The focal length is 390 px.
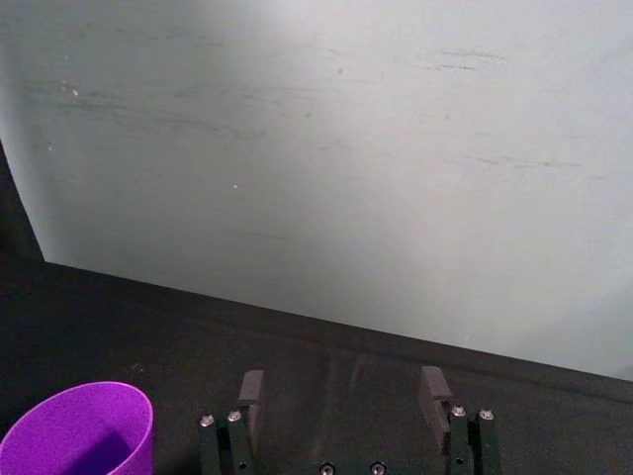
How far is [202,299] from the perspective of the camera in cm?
42.9

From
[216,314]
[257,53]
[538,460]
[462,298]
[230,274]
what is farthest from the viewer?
[230,274]

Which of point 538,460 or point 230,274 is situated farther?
point 230,274

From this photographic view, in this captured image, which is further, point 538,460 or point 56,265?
point 56,265

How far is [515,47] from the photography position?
52.8 centimetres

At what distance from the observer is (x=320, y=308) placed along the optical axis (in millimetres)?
773

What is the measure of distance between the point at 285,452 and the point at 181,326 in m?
0.174

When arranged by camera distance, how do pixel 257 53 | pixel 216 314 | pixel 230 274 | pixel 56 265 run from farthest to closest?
pixel 230 274
pixel 257 53
pixel 56 265
pixel 216 314

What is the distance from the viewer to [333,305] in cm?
76.3

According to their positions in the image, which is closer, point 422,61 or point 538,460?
point 538,460

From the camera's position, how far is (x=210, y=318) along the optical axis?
0.401 m

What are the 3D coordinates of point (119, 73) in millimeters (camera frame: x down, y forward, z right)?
(-292, 686, -349)

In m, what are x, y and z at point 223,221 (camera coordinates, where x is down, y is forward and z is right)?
(-0.033, 0.749, -0.178)

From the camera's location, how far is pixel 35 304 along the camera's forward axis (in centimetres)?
40.7

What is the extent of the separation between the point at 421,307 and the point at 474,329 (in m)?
0.102

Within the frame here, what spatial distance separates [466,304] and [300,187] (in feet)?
1.186

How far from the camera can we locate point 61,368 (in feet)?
1.087

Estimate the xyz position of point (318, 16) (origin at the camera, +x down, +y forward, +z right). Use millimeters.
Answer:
(-330, 575, 5)

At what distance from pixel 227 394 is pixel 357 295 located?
45.0 centimetres

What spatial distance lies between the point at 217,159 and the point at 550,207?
558 mm

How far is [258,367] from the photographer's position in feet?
1.125

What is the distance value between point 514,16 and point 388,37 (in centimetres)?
16.7

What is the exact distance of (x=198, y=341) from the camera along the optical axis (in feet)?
1.211
